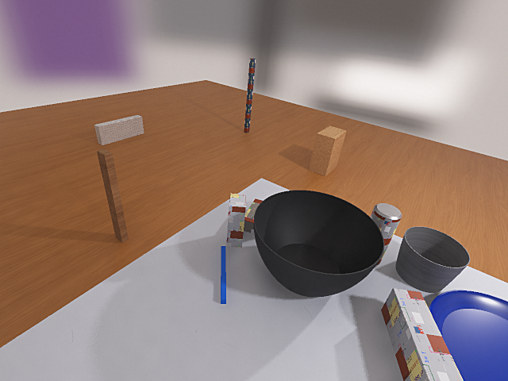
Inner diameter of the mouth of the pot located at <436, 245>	5 in
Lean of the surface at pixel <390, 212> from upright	89°
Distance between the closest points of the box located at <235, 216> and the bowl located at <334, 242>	1 in
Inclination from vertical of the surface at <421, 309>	90°
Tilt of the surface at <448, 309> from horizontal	25°
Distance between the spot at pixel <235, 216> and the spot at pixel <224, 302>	6 in
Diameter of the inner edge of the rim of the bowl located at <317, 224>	9 in
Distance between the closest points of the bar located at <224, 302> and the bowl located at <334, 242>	3 in
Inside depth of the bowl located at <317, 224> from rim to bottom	5 in
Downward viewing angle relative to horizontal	32°
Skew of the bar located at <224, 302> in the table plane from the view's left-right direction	85°
